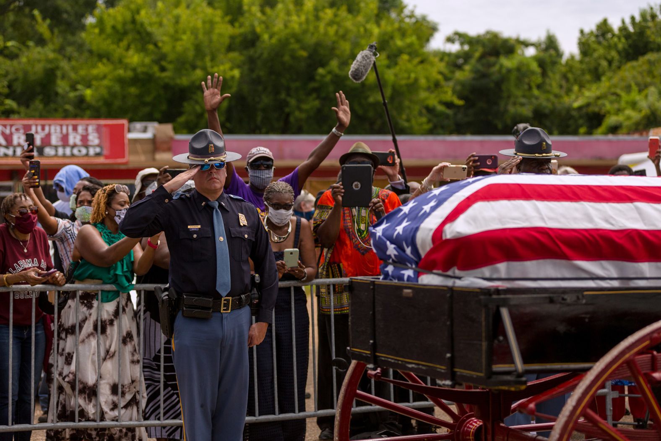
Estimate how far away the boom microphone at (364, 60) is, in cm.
1427.3
